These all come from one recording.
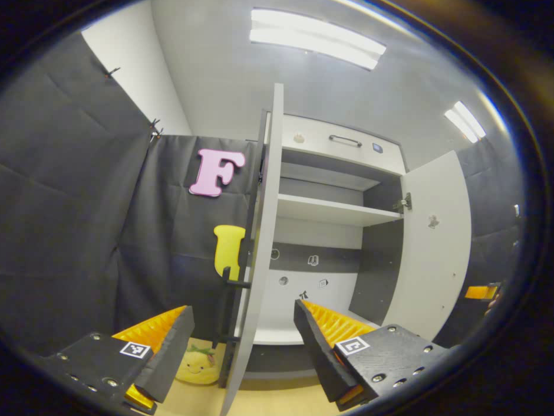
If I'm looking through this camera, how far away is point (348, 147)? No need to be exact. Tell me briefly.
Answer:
The distance between the lens and point (348, 147) is 17 inches.
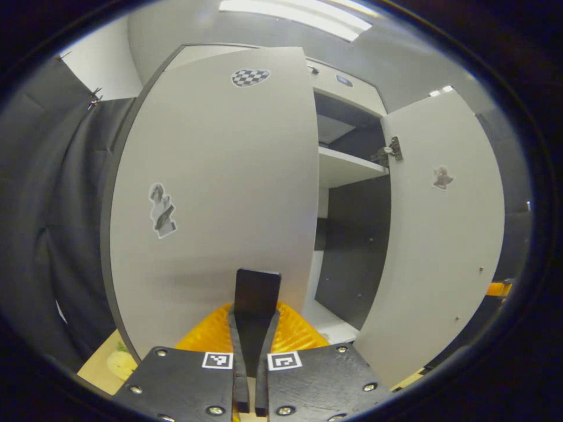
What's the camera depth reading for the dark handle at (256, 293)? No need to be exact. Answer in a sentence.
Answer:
By my estimate, the dark handle at (256, 293) is 5 inches from the camera.
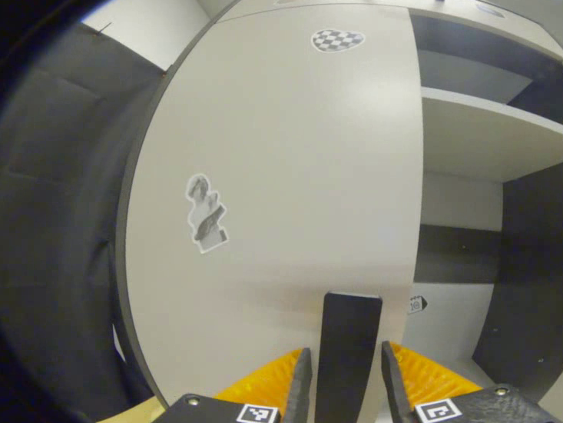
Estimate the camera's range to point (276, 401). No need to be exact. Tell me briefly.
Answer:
The photo places point (276, 401) at a depth of 3 inches.
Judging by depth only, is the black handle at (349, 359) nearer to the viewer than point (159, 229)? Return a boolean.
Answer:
True
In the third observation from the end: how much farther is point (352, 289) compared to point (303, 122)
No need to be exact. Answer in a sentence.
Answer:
From the camera, point (352, 289) is more distant than point (303, 122) by 6 inches.
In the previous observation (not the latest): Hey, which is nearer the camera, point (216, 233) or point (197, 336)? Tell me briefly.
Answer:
Depth-wise, of point (216, 233) and point (197, 336), the nearer is point (197, 336).
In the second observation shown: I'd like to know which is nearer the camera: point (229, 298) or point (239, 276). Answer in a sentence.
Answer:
Of point (229, 298) and point (239, 276), nearest the camera position is point (239, 276).
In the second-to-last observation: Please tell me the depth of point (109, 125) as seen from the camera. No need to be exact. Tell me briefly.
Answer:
The camera is separated from point (109, 125) by 5 inches.
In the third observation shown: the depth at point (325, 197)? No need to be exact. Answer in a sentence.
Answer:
Seen from the camera, point (325, 197) lies at a depth of 7 inches.
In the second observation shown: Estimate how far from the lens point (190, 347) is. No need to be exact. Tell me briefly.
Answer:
Along the camera's viewing axis, point (190, 347) is 3 inches out.
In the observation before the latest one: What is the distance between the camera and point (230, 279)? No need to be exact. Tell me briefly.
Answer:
The camera depth at point (230, 279) is 7 inches.
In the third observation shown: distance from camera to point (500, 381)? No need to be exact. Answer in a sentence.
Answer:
Relative to the camera, point (500, 381) sits at a depth of 8 inches.
